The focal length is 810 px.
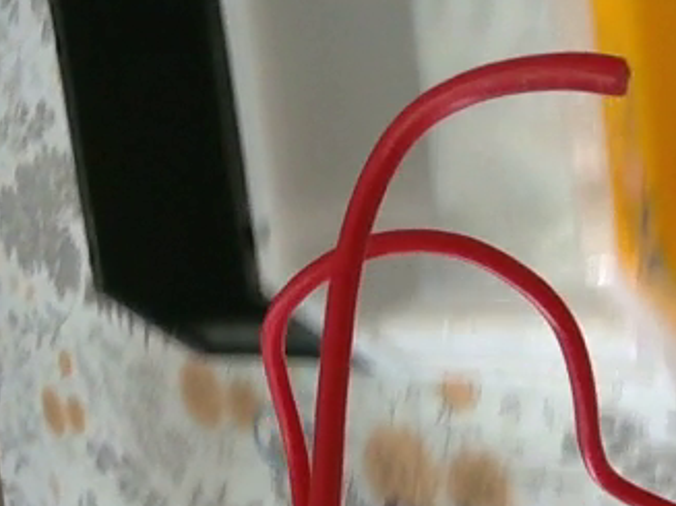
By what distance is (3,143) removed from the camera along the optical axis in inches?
23.49

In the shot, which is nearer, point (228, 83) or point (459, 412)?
point (228, 83)

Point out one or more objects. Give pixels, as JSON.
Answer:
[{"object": "looping red cable", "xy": [340, 302]}]

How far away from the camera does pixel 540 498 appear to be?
28.8 centimetres

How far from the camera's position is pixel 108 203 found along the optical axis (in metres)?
0.344

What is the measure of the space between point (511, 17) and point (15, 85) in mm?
413

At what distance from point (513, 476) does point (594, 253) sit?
0.144 meters

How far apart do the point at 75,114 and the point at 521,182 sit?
186 mm

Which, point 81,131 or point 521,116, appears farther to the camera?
point 81,131

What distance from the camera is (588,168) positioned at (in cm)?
17.4

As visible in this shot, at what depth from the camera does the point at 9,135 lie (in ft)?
1.930

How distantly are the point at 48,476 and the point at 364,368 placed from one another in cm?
39.3

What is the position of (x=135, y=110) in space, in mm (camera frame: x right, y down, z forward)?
(-89, -62, 354)

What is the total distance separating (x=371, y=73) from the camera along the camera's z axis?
0.282m

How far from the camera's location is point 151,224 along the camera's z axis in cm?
35.7

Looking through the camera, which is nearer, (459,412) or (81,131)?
(459,412)

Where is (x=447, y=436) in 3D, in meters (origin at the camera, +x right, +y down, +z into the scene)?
(0.043, 0.072, 0.316)

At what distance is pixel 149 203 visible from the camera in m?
0.357
